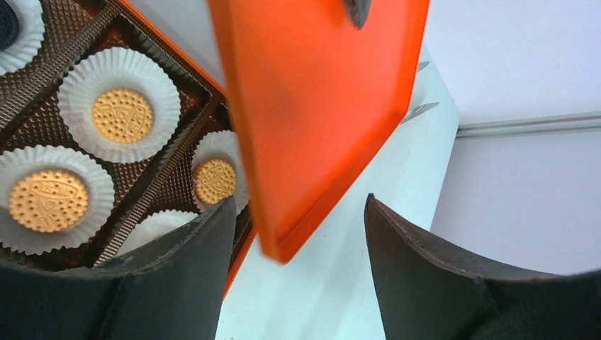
Q: In the photo, is the white paper liner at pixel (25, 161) further right or further left than the lid?
A: left
Q: To end up at the white paper cup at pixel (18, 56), should the lid be nudged left or right?
A: left
Q: Down or up in the picture: which way must the white paper liner go to end up at the lid?
A: up
Q: To be placed on the white paper liner, does the white paper cup have to go down or up in the frame?
A: down
